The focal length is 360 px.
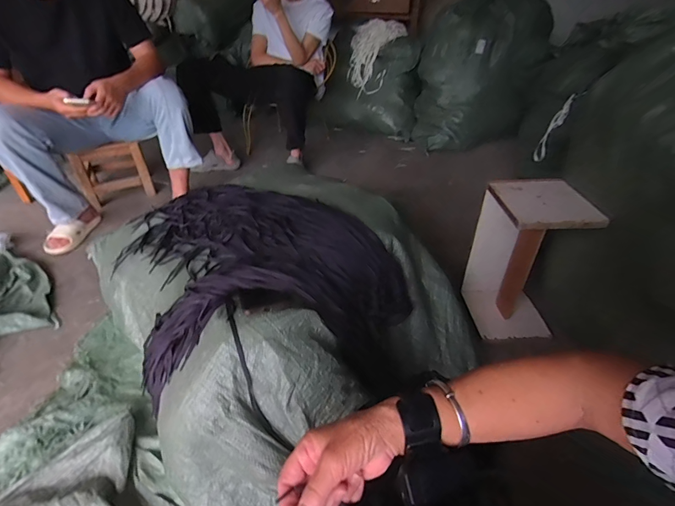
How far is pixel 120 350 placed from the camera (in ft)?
3.53

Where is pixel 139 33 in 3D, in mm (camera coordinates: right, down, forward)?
(-801, -890, 1475)

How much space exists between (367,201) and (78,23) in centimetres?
126.3

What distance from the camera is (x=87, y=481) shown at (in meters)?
0.75

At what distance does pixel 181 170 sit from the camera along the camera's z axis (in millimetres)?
1601

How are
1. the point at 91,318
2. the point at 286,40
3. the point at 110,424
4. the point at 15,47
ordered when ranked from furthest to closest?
the point at 286,40 > the point at 15,47 > the point at 91,318 > the point at 110,424

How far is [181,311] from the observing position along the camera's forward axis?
0.69 m

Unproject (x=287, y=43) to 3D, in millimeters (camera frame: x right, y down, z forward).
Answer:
(-292, -1220, 2124)

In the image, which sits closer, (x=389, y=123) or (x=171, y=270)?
(x=171, y=270)

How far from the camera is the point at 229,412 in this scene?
0.58m

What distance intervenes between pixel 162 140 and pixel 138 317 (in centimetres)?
95.6

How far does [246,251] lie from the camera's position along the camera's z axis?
0.84 meters

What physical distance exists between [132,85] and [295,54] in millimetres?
1062

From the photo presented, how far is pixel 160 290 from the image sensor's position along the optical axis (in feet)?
2.70

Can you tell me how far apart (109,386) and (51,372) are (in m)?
0.20

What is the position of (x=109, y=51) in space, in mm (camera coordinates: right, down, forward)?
(-891, -787, 1423)

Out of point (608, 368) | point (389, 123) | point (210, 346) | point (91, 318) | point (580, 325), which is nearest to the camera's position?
point (608, 368)

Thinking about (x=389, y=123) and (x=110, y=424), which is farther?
(x=389, y=123)

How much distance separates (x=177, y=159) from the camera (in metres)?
1.55

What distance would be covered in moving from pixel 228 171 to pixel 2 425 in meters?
1.57

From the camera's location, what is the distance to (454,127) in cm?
265.2

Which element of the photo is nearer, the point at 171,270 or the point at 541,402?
the point at 541,402

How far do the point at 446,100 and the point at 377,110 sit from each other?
48.8 centimetres
